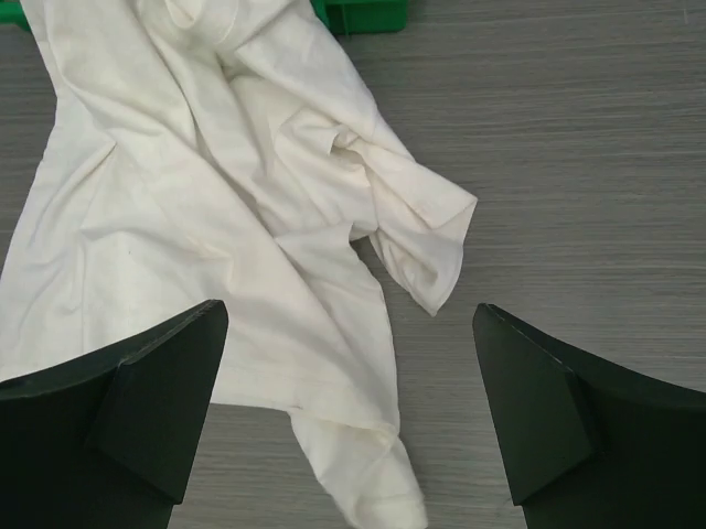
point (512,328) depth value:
118 mm
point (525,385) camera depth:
107 mm
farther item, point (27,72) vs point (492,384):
point (27,72)
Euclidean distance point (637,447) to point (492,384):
68 mm
